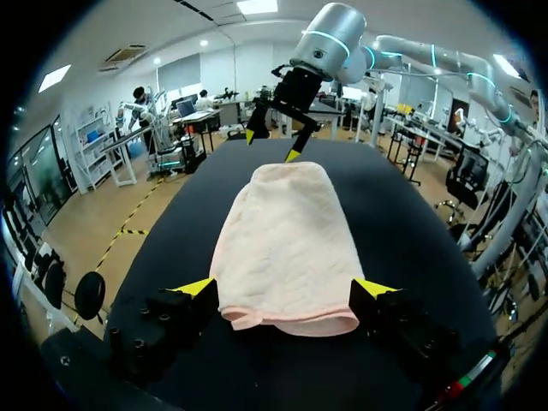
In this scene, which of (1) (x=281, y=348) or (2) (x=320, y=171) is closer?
(1) (x=281, y=348)

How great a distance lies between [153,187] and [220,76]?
293.9 centimetres

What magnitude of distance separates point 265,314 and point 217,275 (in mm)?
93

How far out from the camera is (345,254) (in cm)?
24.1

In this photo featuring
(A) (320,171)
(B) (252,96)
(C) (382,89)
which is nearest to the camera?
(A) (320,171)

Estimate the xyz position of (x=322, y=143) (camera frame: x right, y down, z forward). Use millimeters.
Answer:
(170, -285, 701)

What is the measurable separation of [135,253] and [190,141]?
1516 mm

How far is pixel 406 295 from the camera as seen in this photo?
0.223ft

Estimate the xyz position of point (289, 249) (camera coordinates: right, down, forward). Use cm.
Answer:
(1.2, 5.3, 25.3)

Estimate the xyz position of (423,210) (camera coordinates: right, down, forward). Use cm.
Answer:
(36.7, -0.5, 36.5)

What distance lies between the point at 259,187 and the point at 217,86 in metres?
4.158

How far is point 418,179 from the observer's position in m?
2.135

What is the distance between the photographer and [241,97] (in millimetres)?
3092

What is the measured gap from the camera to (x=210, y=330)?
17.7 centimetres

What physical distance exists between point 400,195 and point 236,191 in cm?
42.3

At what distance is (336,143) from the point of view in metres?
0.708

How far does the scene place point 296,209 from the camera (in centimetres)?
32.0

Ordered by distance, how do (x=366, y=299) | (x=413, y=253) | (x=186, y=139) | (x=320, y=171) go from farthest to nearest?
(x=186, y=139)
(x=320, y=171)
(x=413, y=253)
(x=366, y=299)

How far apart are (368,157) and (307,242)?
1.693 ft

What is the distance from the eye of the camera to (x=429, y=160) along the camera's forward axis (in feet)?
8.749

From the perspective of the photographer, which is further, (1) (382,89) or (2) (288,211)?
(1) (382,89)

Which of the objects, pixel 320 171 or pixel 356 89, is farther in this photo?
pixel 356 89

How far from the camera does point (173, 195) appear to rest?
1.717 metres
